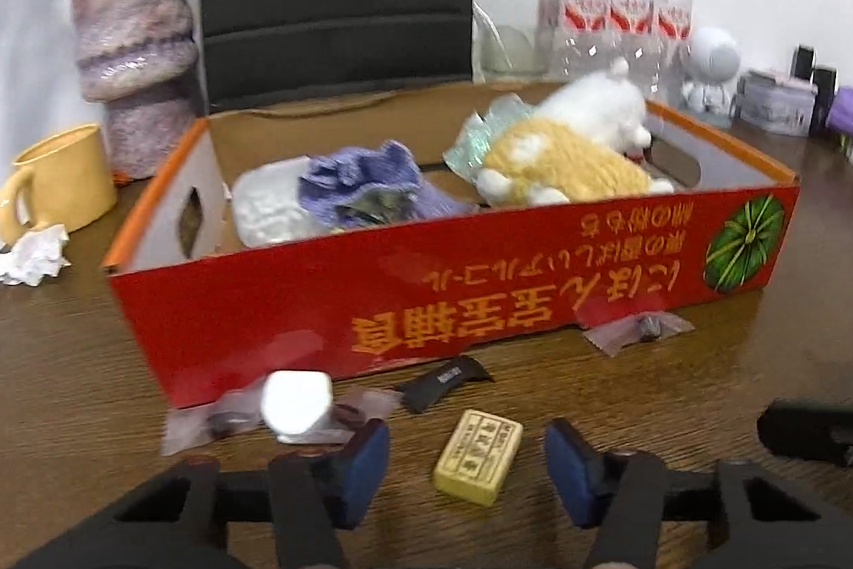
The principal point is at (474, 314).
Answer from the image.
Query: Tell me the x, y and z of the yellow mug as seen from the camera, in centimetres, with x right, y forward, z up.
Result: (-34.3, 31.1, 10.4)
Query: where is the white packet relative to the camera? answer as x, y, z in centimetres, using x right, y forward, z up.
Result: (-10.1, 23.7, 5.0)
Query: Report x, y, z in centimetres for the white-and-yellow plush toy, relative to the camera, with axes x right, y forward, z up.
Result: (5.1, 23.8, 7.6)
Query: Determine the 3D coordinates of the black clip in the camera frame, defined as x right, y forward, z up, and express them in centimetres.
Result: (-0.9, 20.3, -3.2)
